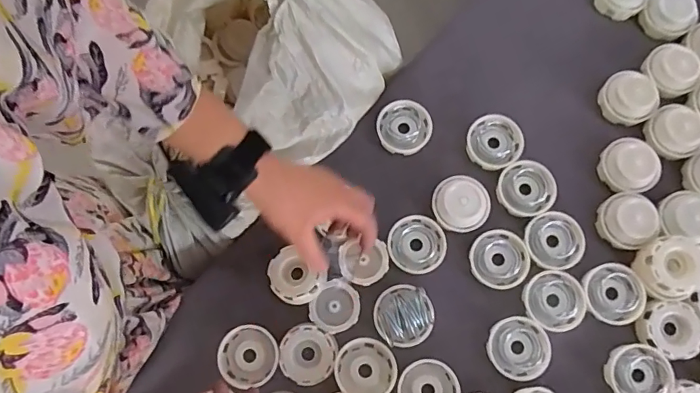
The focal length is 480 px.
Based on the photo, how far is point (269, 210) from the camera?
409mm

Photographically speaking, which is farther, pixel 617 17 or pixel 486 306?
pixel 617 17

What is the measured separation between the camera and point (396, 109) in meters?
0.600

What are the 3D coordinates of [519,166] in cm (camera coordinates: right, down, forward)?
(20.4, -3.7, 57.5)

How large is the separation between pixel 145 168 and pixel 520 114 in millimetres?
478

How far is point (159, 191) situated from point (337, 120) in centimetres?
23.1

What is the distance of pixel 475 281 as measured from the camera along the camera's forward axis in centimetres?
55.4

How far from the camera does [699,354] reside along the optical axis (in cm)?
51.8

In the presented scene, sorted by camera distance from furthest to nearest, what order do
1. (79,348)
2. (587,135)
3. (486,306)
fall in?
(587,135), (486,306), (79,348)

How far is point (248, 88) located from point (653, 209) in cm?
48.1

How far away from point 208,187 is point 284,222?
77 millimetres

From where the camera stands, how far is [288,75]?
559 mm

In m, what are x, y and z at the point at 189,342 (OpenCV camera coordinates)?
(-0.182, 0.167, 0.543)

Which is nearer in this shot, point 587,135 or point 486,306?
point 486,306

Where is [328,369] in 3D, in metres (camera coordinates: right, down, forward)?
(-0.024, 0.188, 0.520)

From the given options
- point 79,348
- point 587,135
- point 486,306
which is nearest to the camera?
point 79,348

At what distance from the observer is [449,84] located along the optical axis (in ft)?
2.069

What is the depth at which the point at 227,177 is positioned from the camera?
407mm

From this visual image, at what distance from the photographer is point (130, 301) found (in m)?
0.466

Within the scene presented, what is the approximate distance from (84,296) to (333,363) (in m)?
0.321

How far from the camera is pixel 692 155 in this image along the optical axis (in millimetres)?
569

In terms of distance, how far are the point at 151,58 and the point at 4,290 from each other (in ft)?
0.691
